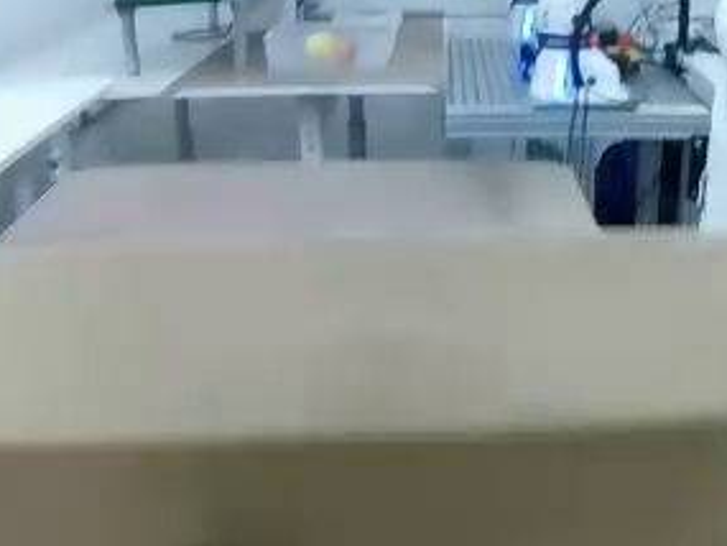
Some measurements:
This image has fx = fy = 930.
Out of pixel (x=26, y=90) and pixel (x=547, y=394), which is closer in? pixel (x=547, y=394)
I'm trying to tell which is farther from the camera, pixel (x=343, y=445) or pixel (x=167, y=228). pixel (x=167, y=228)
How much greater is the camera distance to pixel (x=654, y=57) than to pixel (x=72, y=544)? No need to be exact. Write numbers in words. two hundred forty-eight centimetres
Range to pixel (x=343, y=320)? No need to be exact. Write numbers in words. eleven centimetres
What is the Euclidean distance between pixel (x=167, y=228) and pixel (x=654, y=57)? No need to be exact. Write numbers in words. two hundred eleven centimetres
